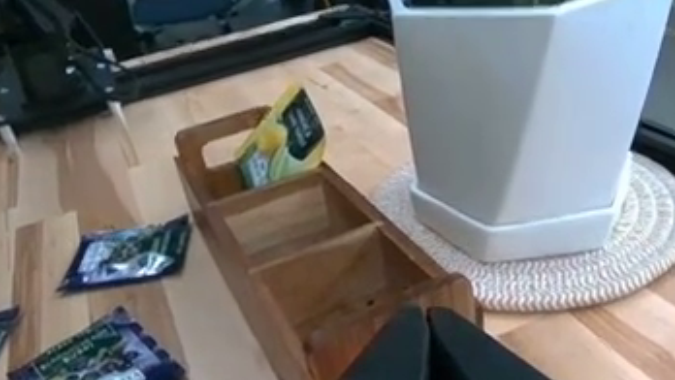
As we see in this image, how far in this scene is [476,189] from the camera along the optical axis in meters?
0.319

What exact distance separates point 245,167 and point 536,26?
228mm

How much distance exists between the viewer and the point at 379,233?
12.12 inches

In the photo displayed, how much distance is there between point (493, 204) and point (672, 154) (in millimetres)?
167

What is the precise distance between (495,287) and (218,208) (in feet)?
0.526

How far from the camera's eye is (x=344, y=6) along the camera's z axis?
0.847 m

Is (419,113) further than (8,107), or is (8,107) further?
(8,107)

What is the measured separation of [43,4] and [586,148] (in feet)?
1.807

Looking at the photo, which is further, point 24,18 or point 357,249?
point 24,18

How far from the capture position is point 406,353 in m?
0.082

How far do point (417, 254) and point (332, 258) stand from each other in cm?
4.5

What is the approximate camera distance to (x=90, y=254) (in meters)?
0.420

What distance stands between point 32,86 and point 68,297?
0.354 m

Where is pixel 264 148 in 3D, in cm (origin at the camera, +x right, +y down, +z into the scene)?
(-4.7, -2.7, 41.6)

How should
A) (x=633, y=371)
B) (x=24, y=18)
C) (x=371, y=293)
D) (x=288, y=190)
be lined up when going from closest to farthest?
(x=633, y=371) < (x=371, y=293) < (x=288, y=190) < (x=24, y=18)

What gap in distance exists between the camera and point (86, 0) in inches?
37.92

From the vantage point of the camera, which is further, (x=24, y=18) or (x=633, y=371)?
(x=24, y=18)

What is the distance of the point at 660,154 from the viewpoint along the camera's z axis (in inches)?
16.14

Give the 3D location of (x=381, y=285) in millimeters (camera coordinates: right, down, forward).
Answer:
(23, 50, 320)

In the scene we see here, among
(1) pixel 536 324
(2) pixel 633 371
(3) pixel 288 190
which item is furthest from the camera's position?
(3) pixel 288 190

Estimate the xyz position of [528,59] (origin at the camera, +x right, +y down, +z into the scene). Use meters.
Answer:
(0.081, -0.055, 0.262)

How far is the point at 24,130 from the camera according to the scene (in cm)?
66.3

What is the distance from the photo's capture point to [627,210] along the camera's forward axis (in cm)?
35.6
